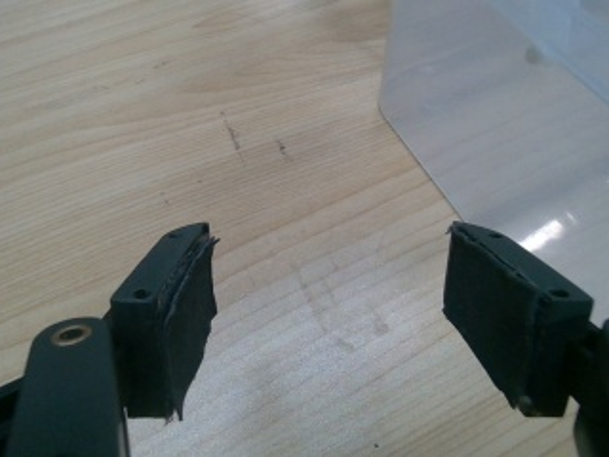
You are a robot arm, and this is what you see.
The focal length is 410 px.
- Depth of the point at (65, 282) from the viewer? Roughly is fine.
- 17 cm
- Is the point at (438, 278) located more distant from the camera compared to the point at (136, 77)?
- No
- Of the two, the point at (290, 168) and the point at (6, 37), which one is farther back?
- The point at (6, 37)
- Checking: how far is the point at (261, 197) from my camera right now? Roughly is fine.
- 20 cm
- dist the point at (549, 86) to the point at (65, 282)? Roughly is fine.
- 19 cm
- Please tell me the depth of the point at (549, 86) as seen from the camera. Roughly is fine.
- 12 cm
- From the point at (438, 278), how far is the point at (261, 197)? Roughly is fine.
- 9 cm
